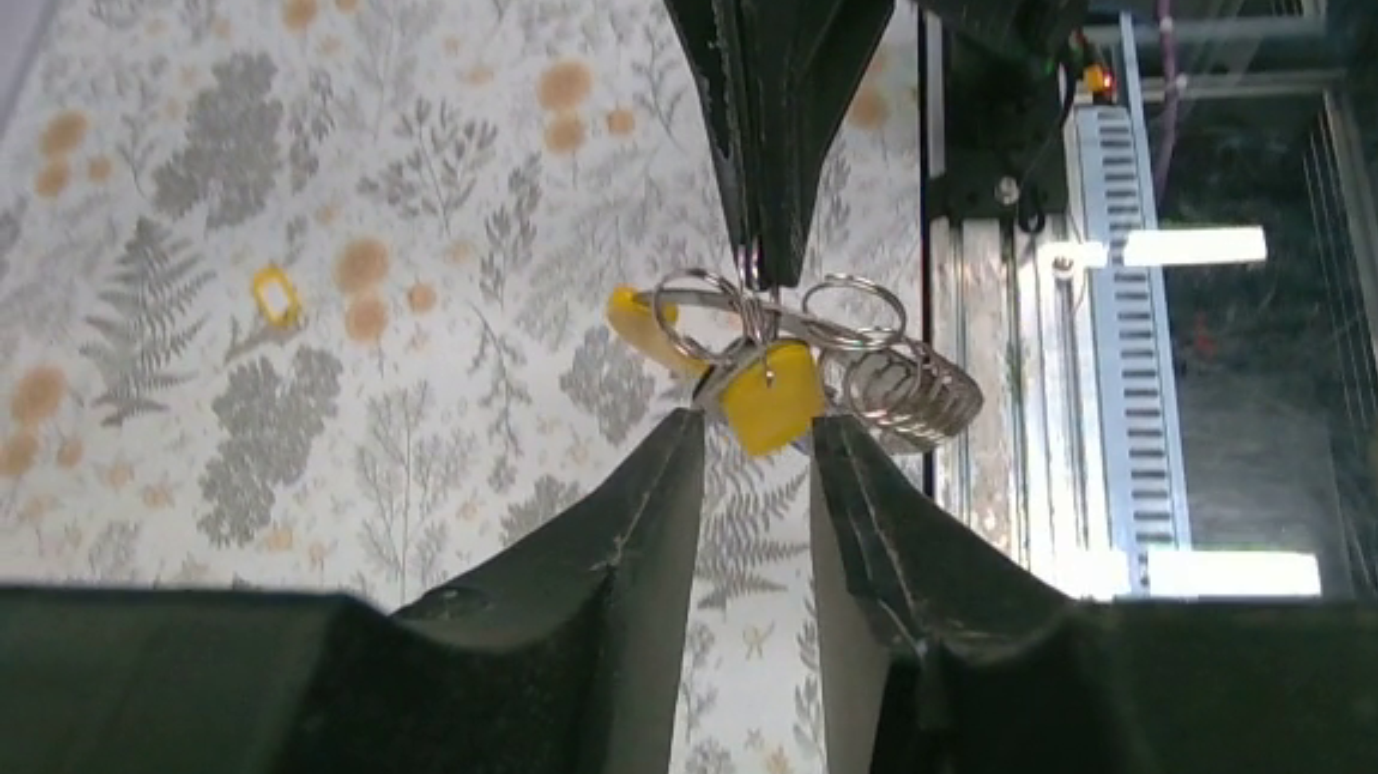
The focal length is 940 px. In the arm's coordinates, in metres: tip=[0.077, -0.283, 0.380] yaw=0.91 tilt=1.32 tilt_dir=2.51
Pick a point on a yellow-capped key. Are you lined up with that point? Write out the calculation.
Yellow-capped key: pixel (770, 403)
Where the gripper would land, going straight down: (863, 655)
Error right in the image ≈ -0.002 m
Error up in the image ≈ 0.019 m
Image right, in the arm's axes = (cos(yaw), sin(yaw)) = (cos(0.91), sin(0.91)) = (0.614, 0.790)
Image up, in the arm's axes = (-sin(yaw), cos(yaw)) = (-0.790, 0.614)
Move = error right · image right + error up · image up = -0.002 · (0.614, 0.790) + 0.019 · (-0.790, 0.614) = (-0.016, 0.010) m
Target = tip + move = (0.077, -0.283) + (-0.016, 0.010) = (0.061, -0.273) m
Distance to move = √((-0.016)² + 0.010²) = 0.019 m
Lined up (within 0.02 m)? 0.019 < 0.02, so yes
